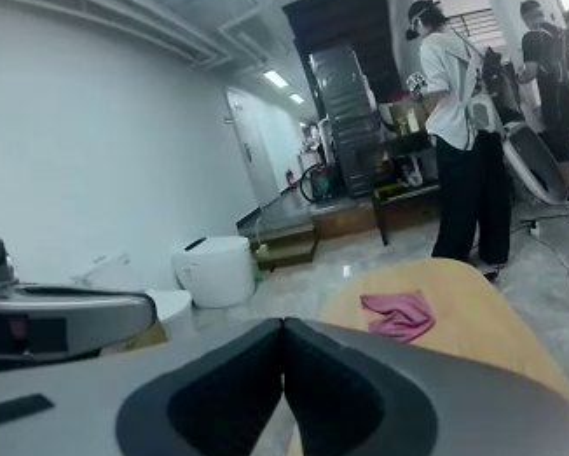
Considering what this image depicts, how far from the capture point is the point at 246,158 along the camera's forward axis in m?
3.923

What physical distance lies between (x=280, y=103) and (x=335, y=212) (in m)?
3.698

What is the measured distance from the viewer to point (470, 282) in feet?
2.171

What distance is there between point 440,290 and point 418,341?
0.678 ft

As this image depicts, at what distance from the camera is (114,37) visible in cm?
170.4

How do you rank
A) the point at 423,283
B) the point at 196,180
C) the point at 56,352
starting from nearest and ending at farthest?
the point at 56,352 < the point at 423,283 < the point at 196,180

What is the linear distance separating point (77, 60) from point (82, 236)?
1.300m

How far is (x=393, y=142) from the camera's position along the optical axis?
1938 mm

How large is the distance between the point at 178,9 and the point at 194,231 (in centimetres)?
230.4

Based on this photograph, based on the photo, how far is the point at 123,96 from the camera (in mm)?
1793

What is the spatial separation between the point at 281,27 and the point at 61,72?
8.568 feet

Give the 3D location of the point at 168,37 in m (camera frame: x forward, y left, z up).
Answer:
(2.197, 1.234, 1.971)

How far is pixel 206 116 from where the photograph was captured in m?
3.038

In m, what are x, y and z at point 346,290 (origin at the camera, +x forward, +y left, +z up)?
(0.872, -0.207, -0.213)

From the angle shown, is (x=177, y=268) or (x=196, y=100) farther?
(x=196, y=100)

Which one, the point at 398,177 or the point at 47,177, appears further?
the point at 398,177

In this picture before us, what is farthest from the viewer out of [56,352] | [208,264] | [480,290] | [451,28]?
[208,264]

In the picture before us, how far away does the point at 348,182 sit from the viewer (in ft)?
9.154

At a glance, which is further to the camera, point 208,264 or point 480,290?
point 208,264

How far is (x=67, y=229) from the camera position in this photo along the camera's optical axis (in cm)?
128.1

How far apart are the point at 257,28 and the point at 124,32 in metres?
1.637

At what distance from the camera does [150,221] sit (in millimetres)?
1943

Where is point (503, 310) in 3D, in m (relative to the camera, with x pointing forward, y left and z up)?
(0.512, -0.511, -0.207)
